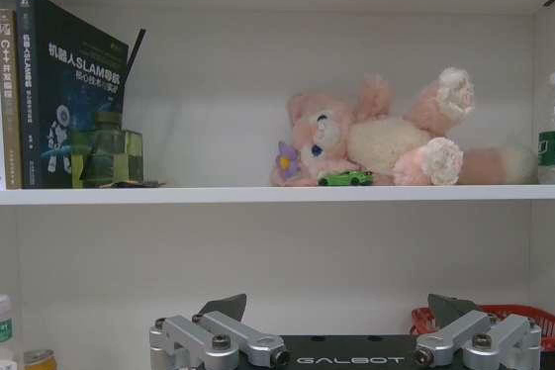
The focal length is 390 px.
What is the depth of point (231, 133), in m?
0.709
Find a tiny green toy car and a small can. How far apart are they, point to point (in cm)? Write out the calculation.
Tiny green toy car: pixel (352, 177), depth ≈ 55.3 cm
Small can: pixel (41, 364), depth ≈ 58.0 cm
Gap in the image plane ≈ 54.3 cm
Depth gap = 58.0 − 55.3 = 2.7 cm
Total distance = √(gap in the image plane² + depth gap²) = √(54.3² + 2.7²) = 54.4 cm
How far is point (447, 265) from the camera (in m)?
0.750
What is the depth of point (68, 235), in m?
0.700
